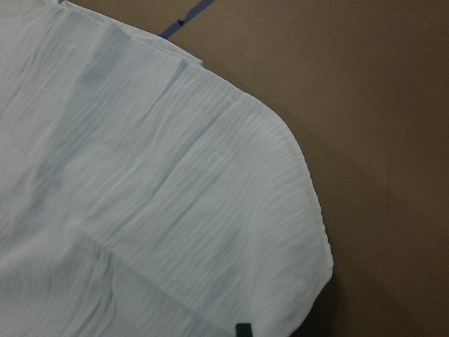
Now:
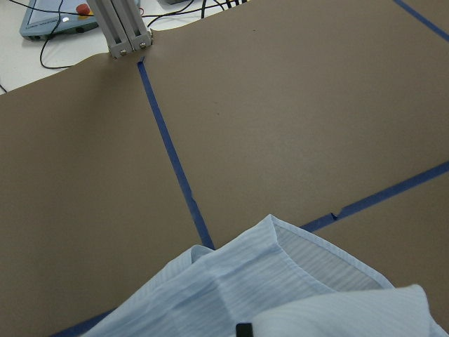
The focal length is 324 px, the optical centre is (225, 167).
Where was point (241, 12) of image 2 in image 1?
out of view
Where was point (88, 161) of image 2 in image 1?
out of view
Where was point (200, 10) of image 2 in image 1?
out of view
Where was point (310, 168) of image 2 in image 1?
out of view
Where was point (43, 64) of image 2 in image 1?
out of view
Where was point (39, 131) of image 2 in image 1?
out of view
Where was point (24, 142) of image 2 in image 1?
out of view
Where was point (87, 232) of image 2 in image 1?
out of view
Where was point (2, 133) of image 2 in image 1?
out of view
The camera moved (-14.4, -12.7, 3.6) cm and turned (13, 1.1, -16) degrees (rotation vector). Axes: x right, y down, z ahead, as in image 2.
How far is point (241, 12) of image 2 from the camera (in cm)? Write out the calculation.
In image 1: out of view, so can't triangulate
Estimated depth ~ 51.4 cm
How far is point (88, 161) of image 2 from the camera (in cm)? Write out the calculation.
In image 1: out of view, so can't triangulate
Estimated depth ~ 38.4 cm
